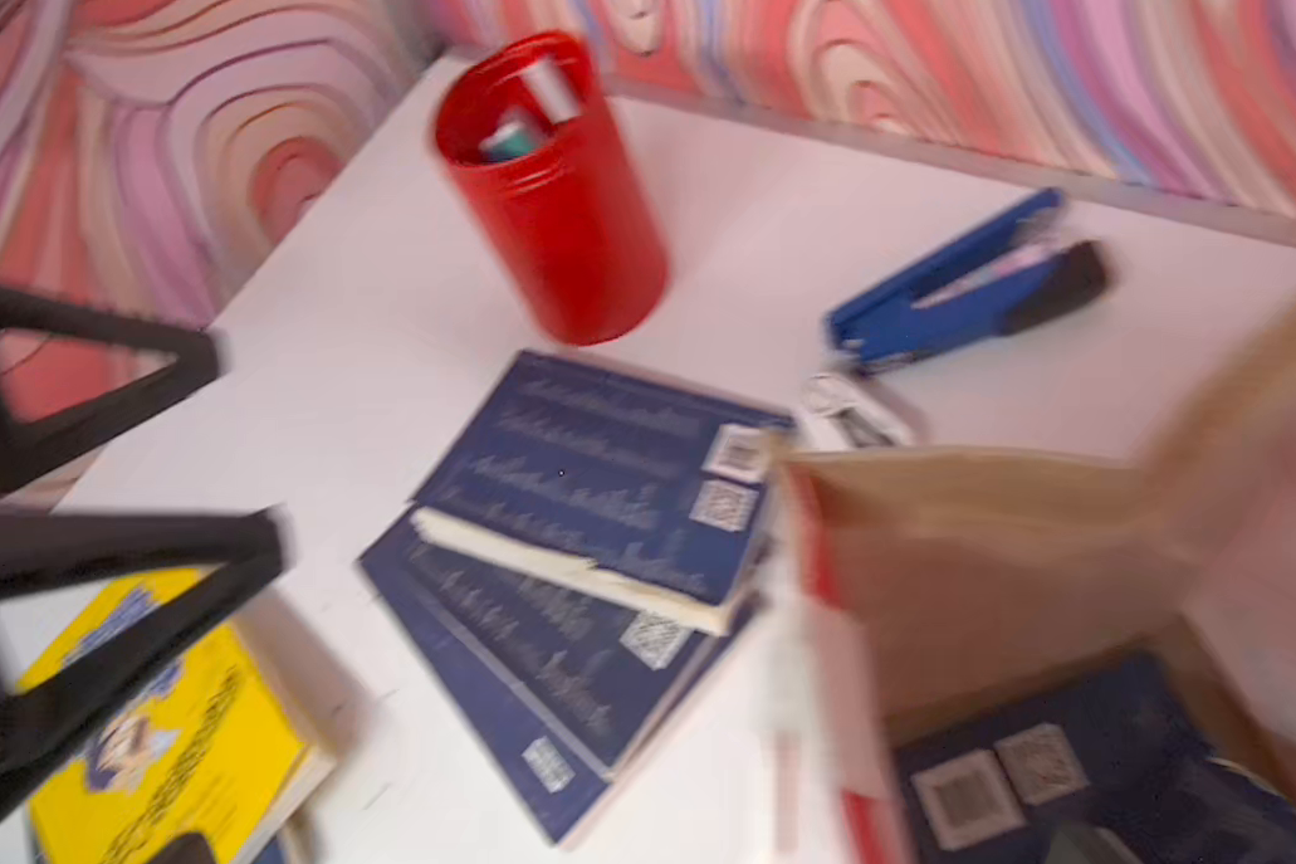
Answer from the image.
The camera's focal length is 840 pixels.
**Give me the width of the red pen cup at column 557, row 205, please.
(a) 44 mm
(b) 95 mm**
(b)

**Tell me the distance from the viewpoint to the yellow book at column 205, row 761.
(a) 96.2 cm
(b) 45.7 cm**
(b)

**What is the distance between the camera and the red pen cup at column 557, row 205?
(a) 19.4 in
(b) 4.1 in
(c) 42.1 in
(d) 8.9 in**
(a)

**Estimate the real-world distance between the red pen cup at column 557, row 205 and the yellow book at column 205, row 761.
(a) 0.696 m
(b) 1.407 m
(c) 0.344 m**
(c)

